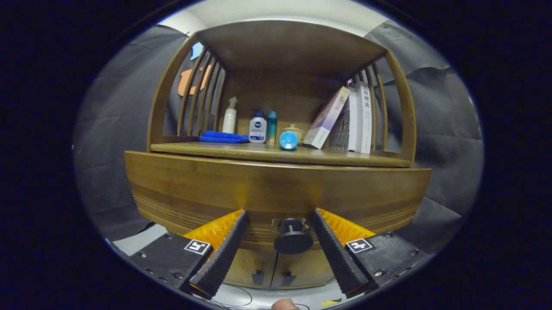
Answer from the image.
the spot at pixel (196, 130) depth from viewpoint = 36.9 centimetres.
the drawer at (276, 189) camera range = 14.5 centimetres.
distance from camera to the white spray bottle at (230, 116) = 46.7 centimetres.
